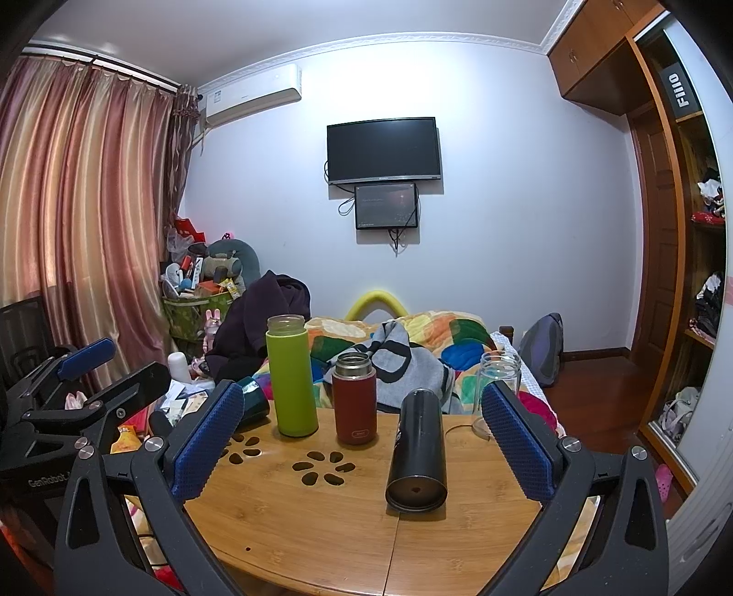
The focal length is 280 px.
**Question:** quick check: the point at (555,401) or the point at (186,256) closer to cam? Answer in a sentence.
**Answer:** In the comparison between the point at (555,401) and the point at (186,256), the closer to the camera is the point at (555,401).

**Question:** How far back from the lens is the point at (432,423), in m? Answer in a sentence.
**Answer:** The distance between the lens and the point at (432,423) is 0.32 m.

**Question:** What's the camera depth reading for the point at (140,342), in m? Tell me briefly.
**Answer:** The point at (140,342) sits 1.46 m from the camera.

**Question:** What's the distance from my viewpoint to the point at (591,266), in m? Answer in a sentence.
**Answer:** Measured from the camera, the point at (591,266) is 1.54 m away.

**Question:** How far is the point at (394,103) from me, looking through this camera, in m? Answer in a sentence.
**Answer:** Along the camera's viewing axis, the point at (394,103) is 1.58 m out.

**Question:** Checking: how far is the point at (325,185) from my camera right now, in m? Answer in a sentence.
**Answer:** The image puts the point at (325,185) at a depth of 1.81 m.

